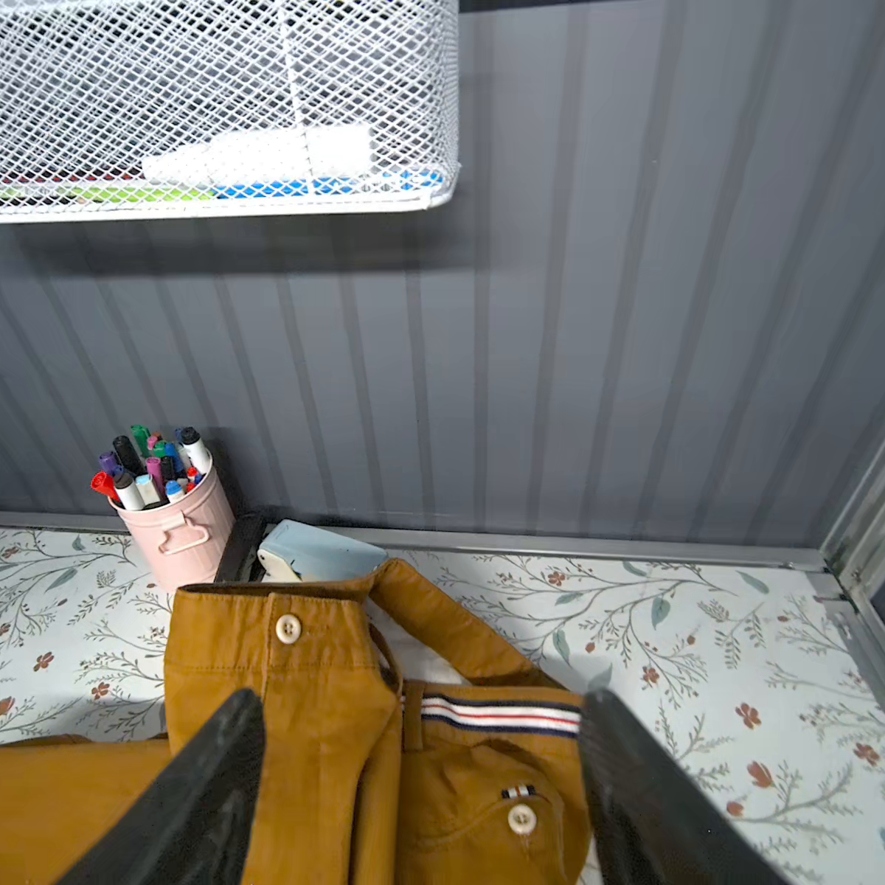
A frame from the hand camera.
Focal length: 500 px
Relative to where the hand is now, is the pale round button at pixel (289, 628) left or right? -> left
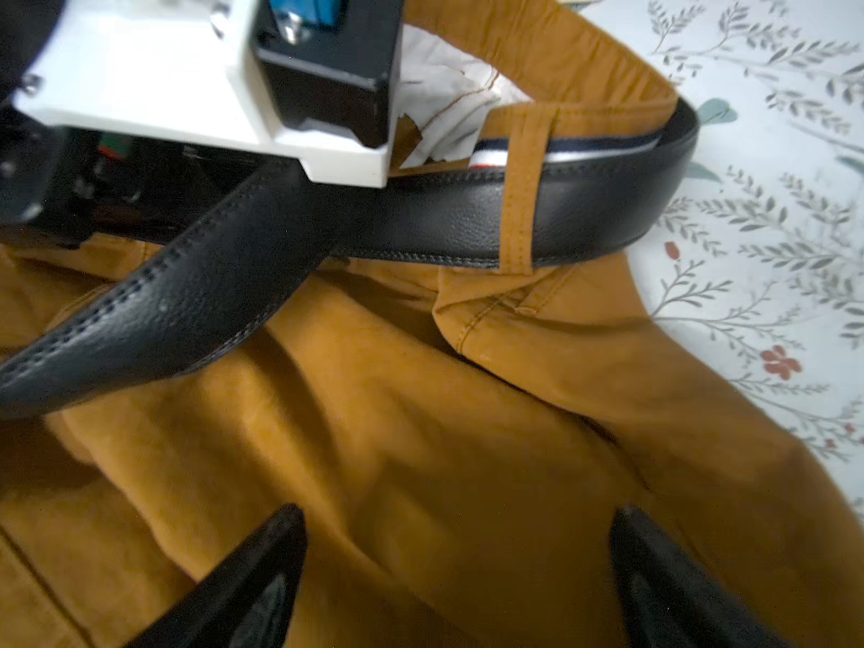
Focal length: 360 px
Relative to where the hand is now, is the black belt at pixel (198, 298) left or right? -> left
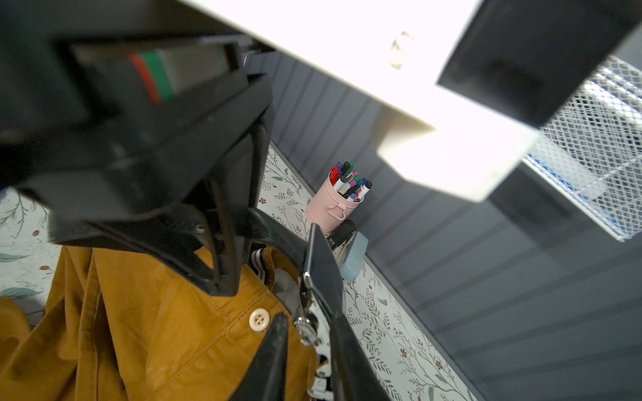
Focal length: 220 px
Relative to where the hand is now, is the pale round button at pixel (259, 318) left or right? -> left
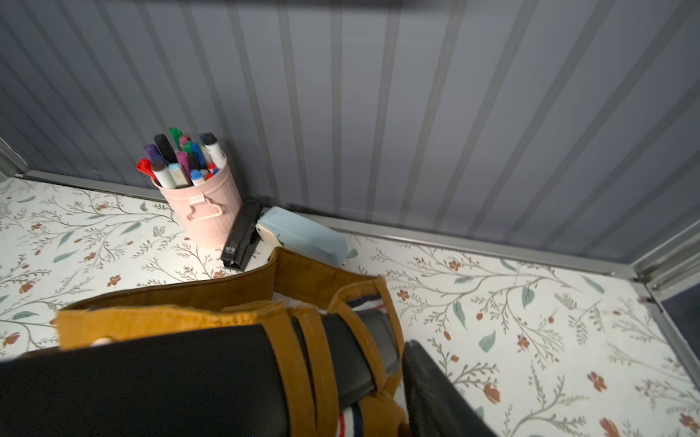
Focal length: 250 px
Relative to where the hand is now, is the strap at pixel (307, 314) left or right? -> left
